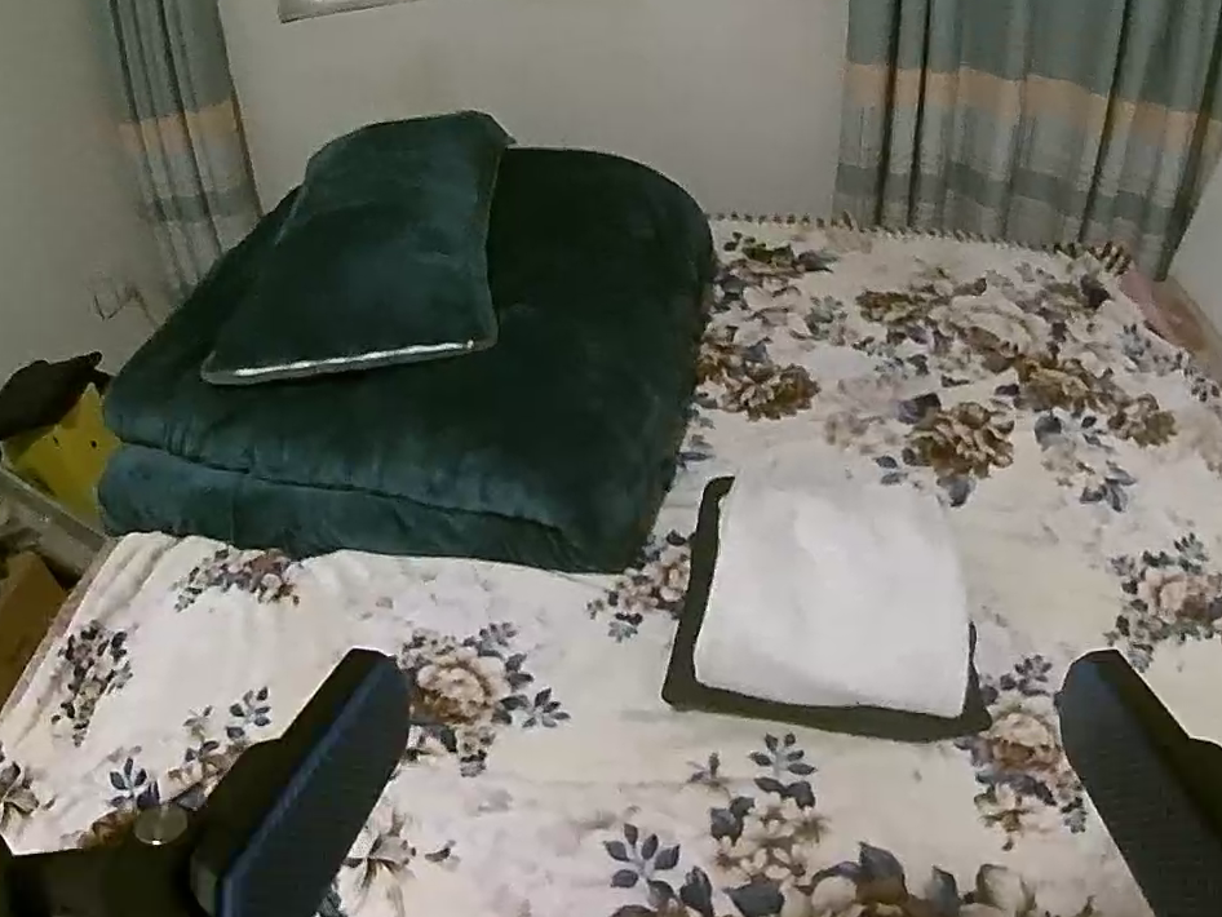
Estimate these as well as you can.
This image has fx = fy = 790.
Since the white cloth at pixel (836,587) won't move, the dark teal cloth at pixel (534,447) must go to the right in the image to meet it.
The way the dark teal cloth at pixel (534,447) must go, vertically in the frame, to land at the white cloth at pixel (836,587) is down.
